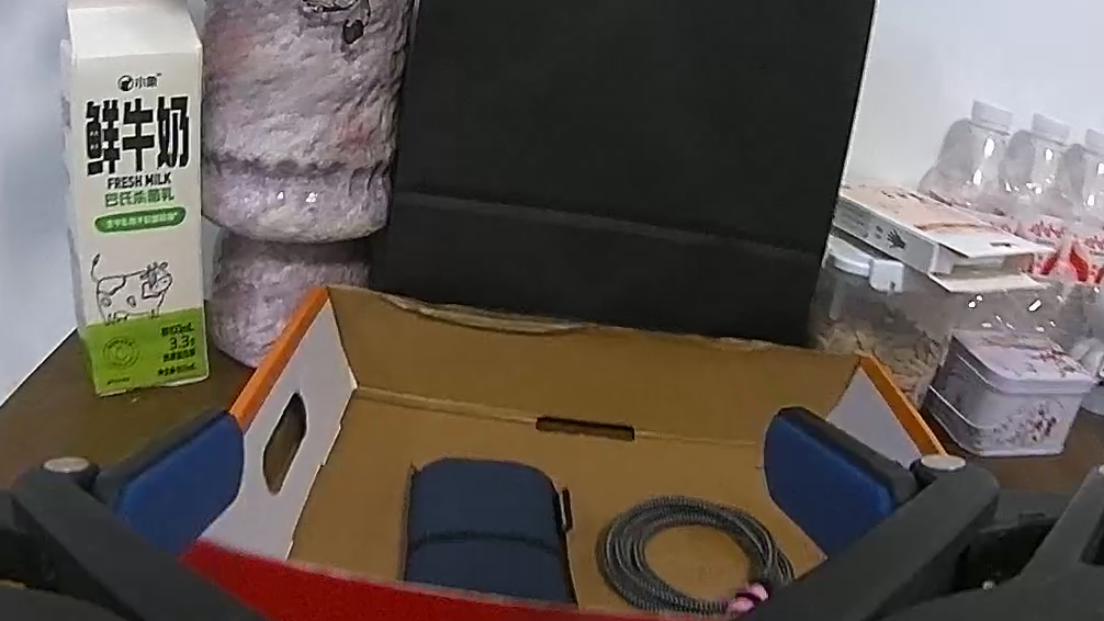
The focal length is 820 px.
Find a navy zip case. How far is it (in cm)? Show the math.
Location: (488, 526)
Edges: (406, 521), (567, 535)
Span in the image = sqrt((567 - 406)**2 + (535 - 521)**2) = 162 px
Actual span ~ 7.2 cm
Depth = focal length * actual span / span in the image = 820 * 7.2 / 162 = 36.4 cm
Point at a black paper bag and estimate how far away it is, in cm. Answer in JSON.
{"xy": [631, 108], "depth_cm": 44.5}
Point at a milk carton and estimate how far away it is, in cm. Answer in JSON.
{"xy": [139, 195], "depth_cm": 41.0}
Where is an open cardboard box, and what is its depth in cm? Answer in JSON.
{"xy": [598, 374], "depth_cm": 46.7}
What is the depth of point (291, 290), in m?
0.474
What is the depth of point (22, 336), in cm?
61.5
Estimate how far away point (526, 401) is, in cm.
47.4
